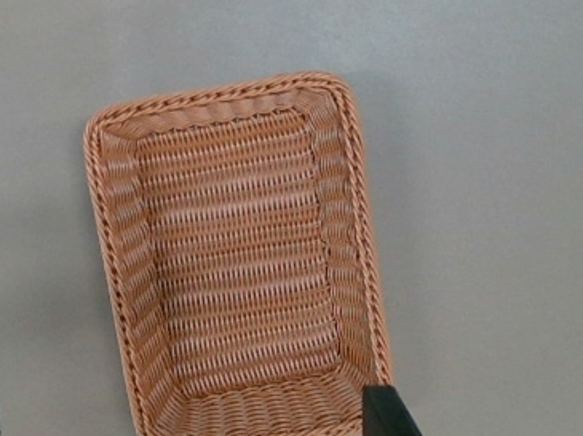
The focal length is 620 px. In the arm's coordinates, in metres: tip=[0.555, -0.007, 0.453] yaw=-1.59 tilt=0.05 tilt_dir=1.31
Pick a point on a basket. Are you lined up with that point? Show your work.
Basket: pixel (230, 194)
Spot straight below the gripper: (230, 187)
Offset right in the image ≈ 0.000 m
Offset up in the image ≈ -0.007 m
Image right, in the arm's axes = (cos(yaw), sin(yaw)) = (cos(-1.59), sin(-1.59)) = (-0.019, -1.000)
Image up, in the arm's axes = (-sin(yaw), cos(yaw)) = (1.000, -0.019)
Move = offset right · image right + offset up · image up = 0.000 · (-0.019, -1.000) + (-0.007) · (1.000, -0.019) = (-0.007, 0.000) m
Target = tip + move = (0.555, -0.007) + (-0.007, 0.000) = (0.548, -0.007) m
Length of the move = √((-0.007)² + 0.000²) = 0.007 m
Lined up (within 0.02 m)? 0.007 < 0.02, so yes
